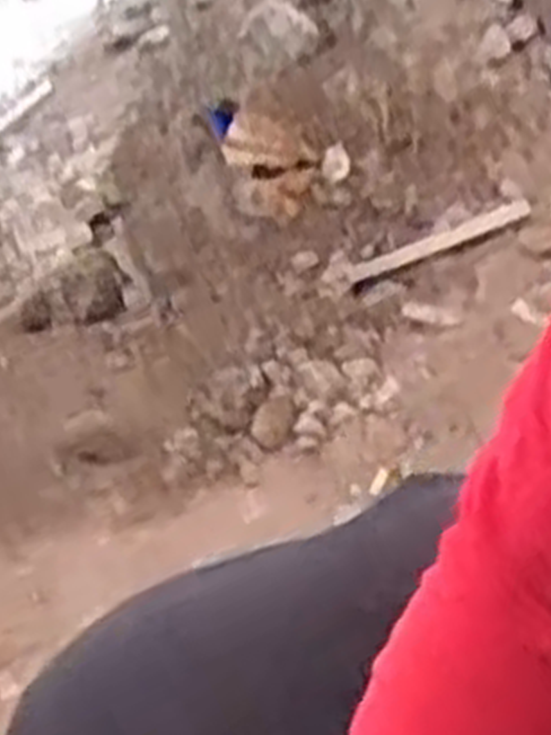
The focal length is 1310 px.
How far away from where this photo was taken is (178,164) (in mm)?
1193

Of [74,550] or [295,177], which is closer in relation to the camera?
[74,550]

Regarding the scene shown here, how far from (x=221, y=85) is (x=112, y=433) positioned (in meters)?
0.338

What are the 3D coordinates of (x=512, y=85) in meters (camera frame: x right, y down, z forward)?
(0.200, -0.236, 1.119)

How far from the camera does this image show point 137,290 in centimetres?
116.9

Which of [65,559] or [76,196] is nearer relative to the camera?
[65,559]

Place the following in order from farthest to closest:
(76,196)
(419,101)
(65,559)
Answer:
(76,196) > (419,101) > (65,559)

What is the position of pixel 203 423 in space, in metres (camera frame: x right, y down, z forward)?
(-0.058, 0.046, 1.075)

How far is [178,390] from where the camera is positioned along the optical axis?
1.100m

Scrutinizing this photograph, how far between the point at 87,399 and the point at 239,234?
0.193 metres

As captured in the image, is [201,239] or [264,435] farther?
[201,239]

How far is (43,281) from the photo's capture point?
1.203 meters

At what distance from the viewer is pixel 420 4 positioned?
3.791 feet

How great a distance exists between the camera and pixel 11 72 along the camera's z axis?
138.1 centimetres

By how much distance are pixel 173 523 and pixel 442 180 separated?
36.9cm

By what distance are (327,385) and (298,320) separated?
0.257 feet

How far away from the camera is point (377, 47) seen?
1.144 m

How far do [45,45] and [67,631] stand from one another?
668 millimetres

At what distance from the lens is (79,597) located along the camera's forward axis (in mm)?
987

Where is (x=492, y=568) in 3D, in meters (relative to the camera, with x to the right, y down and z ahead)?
(0.064, 0.059, 0.379)

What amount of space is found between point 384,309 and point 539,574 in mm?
739

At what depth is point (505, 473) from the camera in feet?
1.285

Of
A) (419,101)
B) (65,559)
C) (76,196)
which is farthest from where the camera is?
(76,196)
